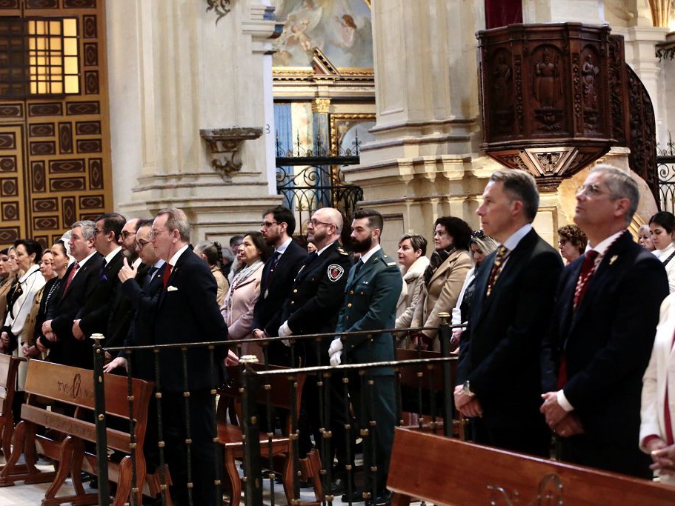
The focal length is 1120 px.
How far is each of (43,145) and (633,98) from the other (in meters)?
7.52

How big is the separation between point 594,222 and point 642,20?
679 inches

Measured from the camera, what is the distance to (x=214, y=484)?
602 centimetres

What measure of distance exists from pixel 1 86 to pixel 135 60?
6.48ft

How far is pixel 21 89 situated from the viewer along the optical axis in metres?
14.3

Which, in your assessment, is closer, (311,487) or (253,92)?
(311,487)

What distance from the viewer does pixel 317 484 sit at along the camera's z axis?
6.22 m

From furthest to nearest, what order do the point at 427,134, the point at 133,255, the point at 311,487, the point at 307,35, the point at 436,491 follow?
the point at 307,35
the point at 427,134
the point at 133,255
the point at 311,487
the point at 436,491

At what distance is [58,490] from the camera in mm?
7304

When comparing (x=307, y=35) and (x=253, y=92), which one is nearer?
(x=253, y=92)

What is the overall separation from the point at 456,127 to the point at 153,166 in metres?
4.42

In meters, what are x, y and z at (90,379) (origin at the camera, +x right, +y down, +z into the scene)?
(-1.41, 0.72, 6.38)

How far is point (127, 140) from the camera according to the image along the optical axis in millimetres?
13865

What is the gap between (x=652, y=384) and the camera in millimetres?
3736

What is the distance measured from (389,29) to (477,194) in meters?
1.83

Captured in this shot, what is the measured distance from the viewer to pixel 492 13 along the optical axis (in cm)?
993

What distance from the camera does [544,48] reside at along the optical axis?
8707 mm

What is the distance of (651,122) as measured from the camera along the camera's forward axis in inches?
447

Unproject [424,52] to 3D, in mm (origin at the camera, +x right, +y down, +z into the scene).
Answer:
(762, -1758, 9849)

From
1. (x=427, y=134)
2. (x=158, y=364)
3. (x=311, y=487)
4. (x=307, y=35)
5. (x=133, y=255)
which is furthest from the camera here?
(x=307, y=35)

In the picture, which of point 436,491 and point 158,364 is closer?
point 436,491

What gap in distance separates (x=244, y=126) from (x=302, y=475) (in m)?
7.06

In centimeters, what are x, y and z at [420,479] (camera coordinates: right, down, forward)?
(29, 79, 391)
